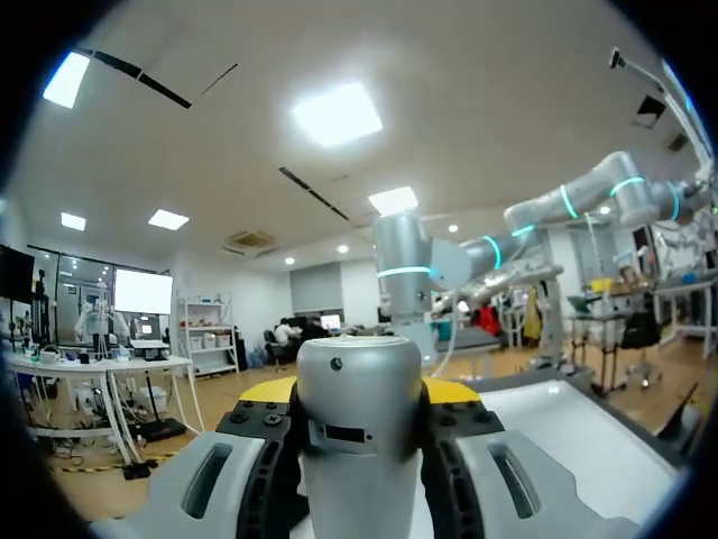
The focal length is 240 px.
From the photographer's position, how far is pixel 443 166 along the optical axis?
255.9 cm

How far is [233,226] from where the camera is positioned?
345.2cm

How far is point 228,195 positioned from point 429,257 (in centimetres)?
303.3

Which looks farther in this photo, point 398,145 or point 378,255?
point 398,145

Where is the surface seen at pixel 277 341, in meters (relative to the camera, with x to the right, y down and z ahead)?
(-2.072, 1.531, 5.268)

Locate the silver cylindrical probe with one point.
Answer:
[359,471]

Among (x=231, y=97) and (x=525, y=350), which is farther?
(x=525, y=350)

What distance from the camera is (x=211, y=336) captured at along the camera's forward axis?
3.860 meters

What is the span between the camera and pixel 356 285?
5.567 m

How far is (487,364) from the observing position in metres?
1.353

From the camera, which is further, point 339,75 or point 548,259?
point 548,259

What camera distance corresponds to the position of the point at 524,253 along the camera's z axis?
59.2 centimetres

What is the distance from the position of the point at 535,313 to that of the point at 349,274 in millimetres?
4141

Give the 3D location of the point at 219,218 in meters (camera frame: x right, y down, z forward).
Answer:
(-2.232, -0.911, 3.086)

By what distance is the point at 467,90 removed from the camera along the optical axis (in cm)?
138.8

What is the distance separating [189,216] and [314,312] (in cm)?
370.2

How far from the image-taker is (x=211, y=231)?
3472mm

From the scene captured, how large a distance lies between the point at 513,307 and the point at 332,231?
4.066 meters
